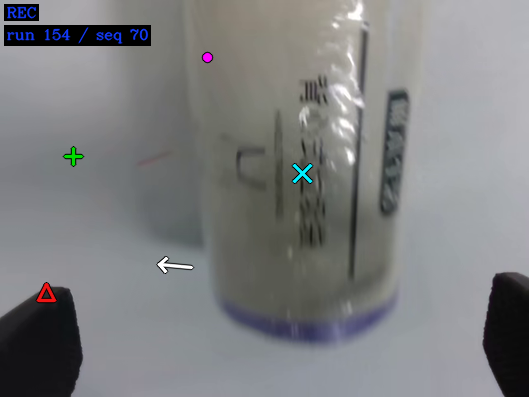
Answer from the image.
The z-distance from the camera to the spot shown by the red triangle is 11 centimetres.
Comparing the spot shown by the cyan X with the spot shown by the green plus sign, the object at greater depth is the spot shown by the green plus sign.
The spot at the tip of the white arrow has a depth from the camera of 21 centimetres.
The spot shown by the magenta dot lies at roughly 13 centimetres from the camera.
